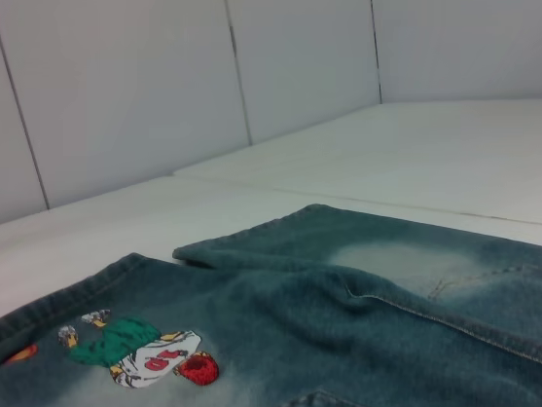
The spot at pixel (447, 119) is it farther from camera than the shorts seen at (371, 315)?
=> yep
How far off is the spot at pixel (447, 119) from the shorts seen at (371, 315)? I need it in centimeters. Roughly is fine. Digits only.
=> 77
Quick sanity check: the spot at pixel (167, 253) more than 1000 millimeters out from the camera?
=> nope
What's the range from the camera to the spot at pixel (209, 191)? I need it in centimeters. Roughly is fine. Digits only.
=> 84
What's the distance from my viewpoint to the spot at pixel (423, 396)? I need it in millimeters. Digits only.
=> 306
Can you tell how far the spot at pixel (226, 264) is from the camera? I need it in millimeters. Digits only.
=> 507
